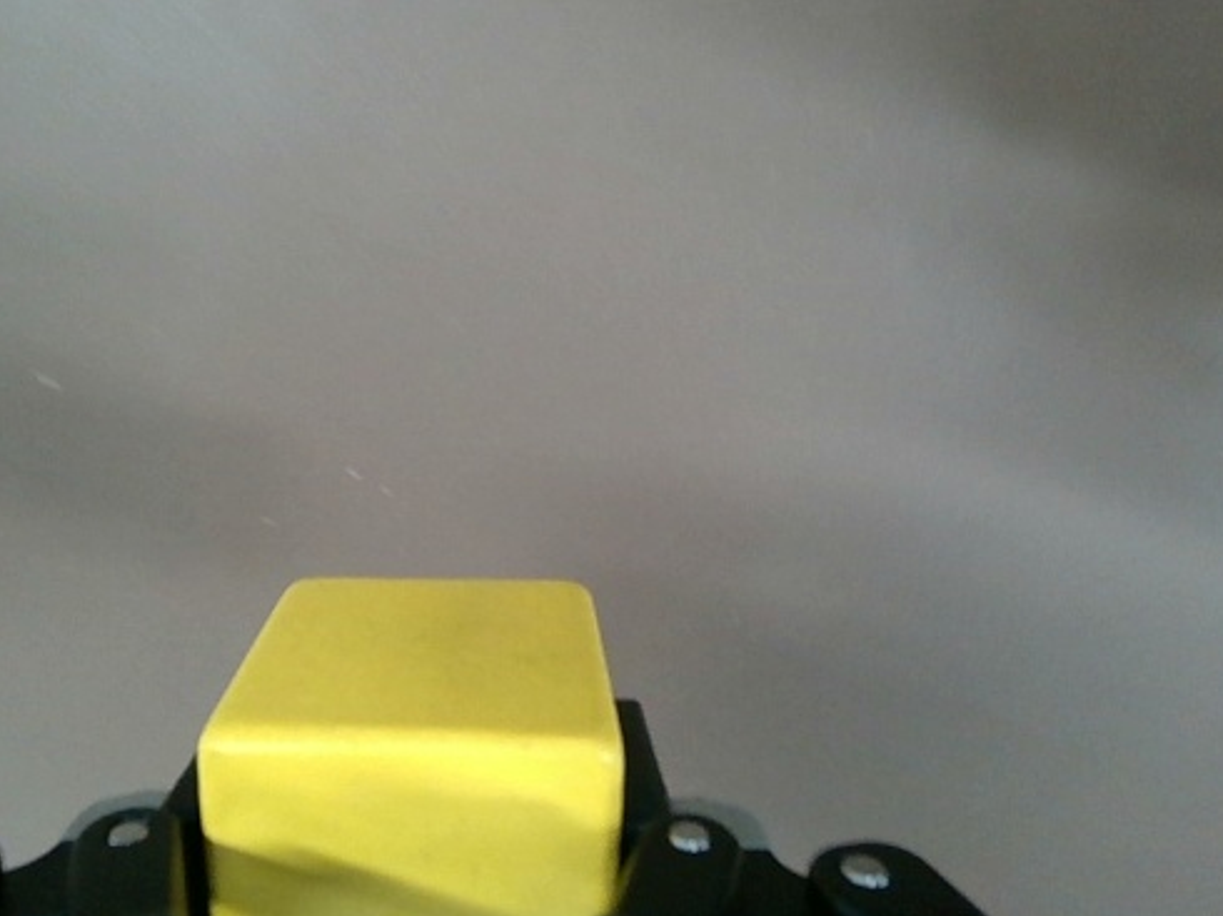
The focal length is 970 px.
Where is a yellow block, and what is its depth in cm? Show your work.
Pixel: (413, 740)
Endpoints: (200, 787), (620, 787)
Size in pixels = 620 - 200 = 420 px
Physical size: about 5.0 cm
Depth = focal length * physical size / size in pixels = 970 * 5.0 / 420 = 11.5 cm
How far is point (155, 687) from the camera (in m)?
0.353
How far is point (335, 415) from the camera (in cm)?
33.3
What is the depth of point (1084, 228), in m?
0.316
